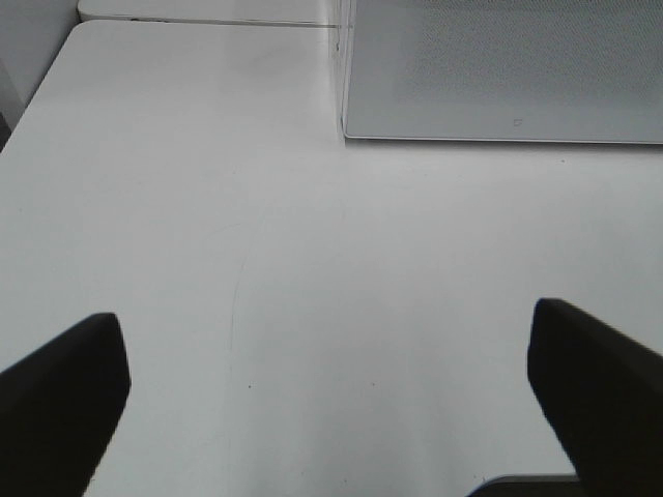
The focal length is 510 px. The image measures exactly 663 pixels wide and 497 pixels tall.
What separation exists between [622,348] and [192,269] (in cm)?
38.9

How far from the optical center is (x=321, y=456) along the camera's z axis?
0.348m

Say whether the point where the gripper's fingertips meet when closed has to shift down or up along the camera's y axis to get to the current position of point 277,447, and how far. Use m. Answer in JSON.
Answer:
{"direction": "down", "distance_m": 0.120}

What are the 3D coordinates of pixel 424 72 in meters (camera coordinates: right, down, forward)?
(0.088, -0.142, 0.477)

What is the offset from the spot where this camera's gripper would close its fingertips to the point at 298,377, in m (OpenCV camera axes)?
(-0.023, 0.082, 0.262)

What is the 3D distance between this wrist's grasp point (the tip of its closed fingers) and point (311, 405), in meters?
0.268

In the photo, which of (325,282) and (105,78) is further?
(105,78)

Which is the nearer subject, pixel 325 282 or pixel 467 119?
pixel 325 282

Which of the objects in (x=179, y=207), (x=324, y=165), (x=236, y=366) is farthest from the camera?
(x=324, y=165)

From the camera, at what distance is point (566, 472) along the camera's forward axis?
34.7cm

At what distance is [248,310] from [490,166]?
29.3cm

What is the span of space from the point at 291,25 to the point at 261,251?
389 millimetres

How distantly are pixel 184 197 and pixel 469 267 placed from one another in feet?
0.904

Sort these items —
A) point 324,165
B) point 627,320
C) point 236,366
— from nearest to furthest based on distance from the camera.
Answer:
point 236,366 → point 627,320 → point 324,165

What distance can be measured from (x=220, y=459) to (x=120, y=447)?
68 mm

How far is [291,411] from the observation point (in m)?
0.366

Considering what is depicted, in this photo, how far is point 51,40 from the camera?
2.091 feet

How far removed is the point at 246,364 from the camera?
0.388 m

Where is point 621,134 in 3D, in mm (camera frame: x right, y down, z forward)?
(304, -96, 538)

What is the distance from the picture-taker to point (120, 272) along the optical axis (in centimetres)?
43.8

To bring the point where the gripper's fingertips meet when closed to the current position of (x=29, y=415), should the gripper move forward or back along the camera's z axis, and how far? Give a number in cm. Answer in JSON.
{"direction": "back", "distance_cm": 3.6}

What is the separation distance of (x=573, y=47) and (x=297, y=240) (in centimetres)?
30.2

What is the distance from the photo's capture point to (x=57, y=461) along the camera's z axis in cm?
9.3

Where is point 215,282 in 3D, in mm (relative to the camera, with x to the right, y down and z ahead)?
(-97, 48, 435)

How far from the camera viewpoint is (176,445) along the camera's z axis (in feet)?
1.147

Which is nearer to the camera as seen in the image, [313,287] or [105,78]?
[313,287]

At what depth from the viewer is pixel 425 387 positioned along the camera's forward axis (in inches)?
14.98
